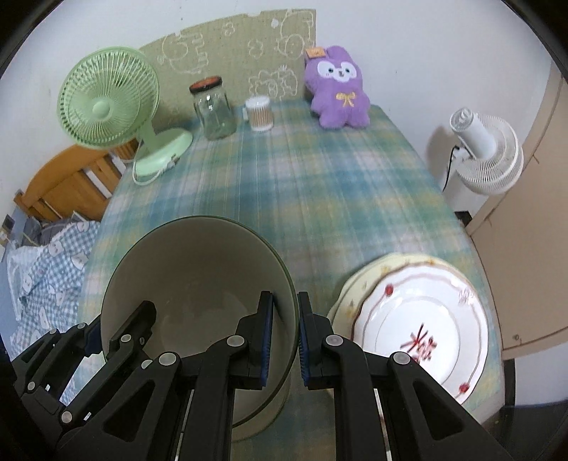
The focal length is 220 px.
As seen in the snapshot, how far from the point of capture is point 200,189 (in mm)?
371

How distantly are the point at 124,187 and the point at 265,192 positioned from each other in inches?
14.15

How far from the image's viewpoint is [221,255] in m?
0.138

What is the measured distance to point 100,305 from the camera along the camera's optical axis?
0.269 meters

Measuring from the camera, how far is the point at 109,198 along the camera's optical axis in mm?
692

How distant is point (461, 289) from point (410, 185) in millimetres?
217

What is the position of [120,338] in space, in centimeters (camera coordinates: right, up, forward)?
(-9.5, -5.6, 9.4)

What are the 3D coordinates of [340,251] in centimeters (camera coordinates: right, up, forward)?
(7.7, -1.1, 28.5)

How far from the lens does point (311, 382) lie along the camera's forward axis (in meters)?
0.065

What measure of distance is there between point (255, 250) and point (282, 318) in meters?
0.040

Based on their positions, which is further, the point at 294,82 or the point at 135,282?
the point at 294,82

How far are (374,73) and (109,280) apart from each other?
0.772 meters

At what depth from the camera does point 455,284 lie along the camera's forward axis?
192mm

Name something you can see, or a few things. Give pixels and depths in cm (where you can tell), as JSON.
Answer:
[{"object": "cream plate", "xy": [358, 283], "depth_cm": 21.9}, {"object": "white fan", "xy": [486, 152]}]

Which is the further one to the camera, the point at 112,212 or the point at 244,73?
the point at 244,73

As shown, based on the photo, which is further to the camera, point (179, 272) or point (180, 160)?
point (180, 160)

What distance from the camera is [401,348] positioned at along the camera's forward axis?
0.626 ft

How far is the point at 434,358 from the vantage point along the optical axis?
0.577 feet
